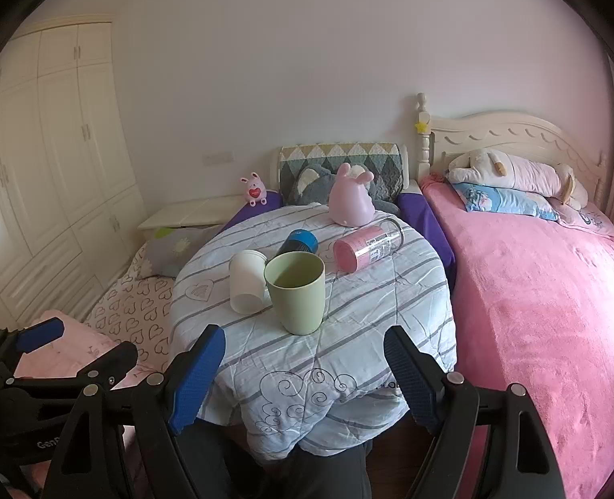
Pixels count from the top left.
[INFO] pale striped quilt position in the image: <348, 323>
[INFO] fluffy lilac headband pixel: No fluffy lilac headband visible
